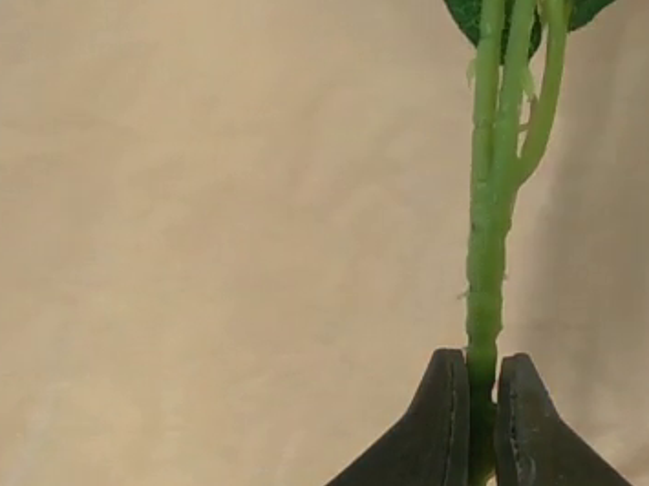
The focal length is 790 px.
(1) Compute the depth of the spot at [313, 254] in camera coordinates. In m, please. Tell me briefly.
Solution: Close to 0.251 meters.
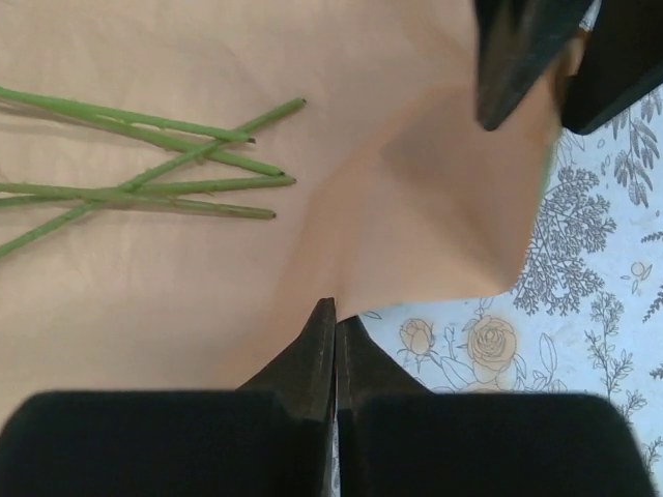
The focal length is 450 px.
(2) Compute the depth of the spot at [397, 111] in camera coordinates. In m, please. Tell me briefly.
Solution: Close to 0.246 meters.
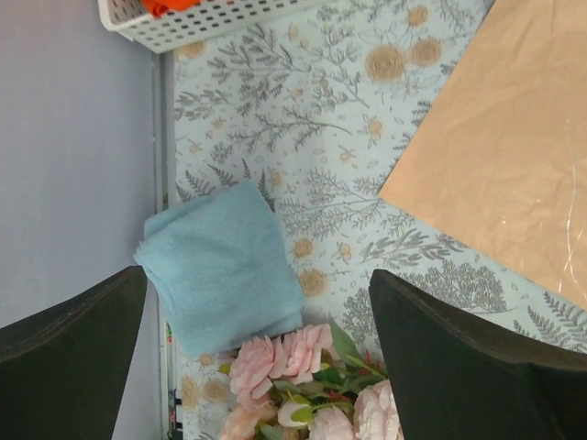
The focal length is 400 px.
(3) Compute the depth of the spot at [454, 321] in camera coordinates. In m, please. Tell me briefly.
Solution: Close to 0.095 meters.
